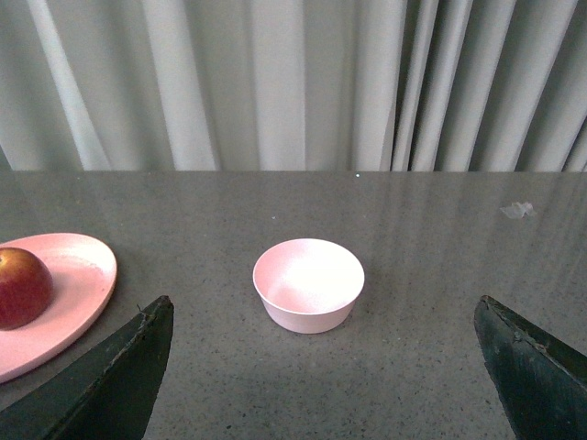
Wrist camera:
1. how far apart pixel (471, 60) and the bowl located at (309, 285)
Roughly is fine.
Approx. 457 mm.
2. Where in the image do you see an apple, and how far from the camera (in millimetres)?
(20, 287), 371 mm
3. What's the z-distance of pixel (297, 181) from the camera? Roughly is fine.
Approx. 687 mm.
4. Checking: how far is pixel (78, 130) from pixel (410, 221)? Roughly is fine.
Approx. 625 mm.
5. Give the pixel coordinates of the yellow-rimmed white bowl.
I don't see the yellow-rimmed white bowl anywhere in the frame.
